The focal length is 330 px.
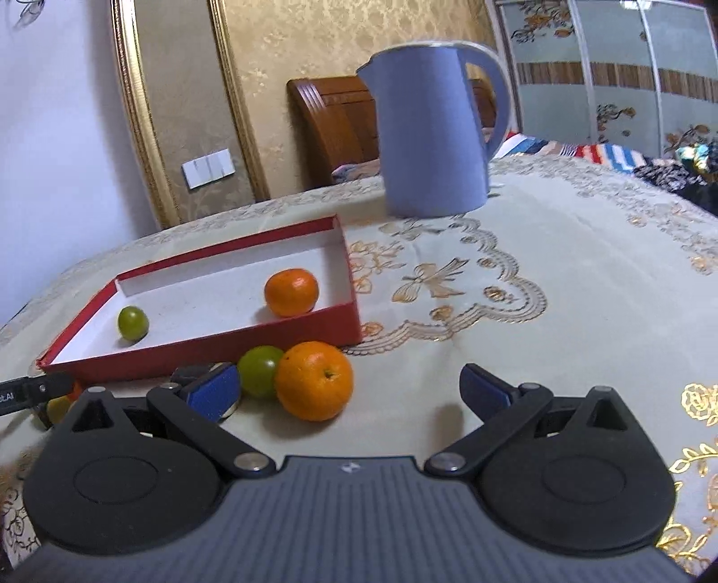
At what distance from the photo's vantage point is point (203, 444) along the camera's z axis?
0.06m

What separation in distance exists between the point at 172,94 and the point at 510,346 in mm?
1139

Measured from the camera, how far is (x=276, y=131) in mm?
1180

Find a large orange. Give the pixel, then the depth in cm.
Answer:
(314, 380), 16.2 cm

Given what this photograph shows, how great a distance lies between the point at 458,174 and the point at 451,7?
245.4cm

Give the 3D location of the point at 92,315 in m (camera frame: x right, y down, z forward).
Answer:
(-0.313, 0.039, 0.318)

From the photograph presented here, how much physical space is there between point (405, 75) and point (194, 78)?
0.90 metres

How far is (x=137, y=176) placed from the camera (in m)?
0.91

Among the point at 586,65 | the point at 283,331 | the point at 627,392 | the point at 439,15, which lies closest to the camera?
the point at 627,392

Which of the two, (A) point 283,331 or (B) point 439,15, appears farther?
(B) point 439,15

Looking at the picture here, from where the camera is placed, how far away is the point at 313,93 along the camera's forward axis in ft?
3.85

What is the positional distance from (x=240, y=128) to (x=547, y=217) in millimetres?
1034

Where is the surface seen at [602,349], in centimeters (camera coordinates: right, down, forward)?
(15.8, 4.1, 16.2)

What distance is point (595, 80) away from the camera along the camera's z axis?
209.4cm

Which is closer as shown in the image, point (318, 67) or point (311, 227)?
point (311, 227)

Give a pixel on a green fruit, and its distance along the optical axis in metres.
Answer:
(259, 371), 0.183 metres

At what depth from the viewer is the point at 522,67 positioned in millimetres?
2594

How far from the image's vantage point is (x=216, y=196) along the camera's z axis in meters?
1.05

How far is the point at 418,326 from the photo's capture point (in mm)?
229
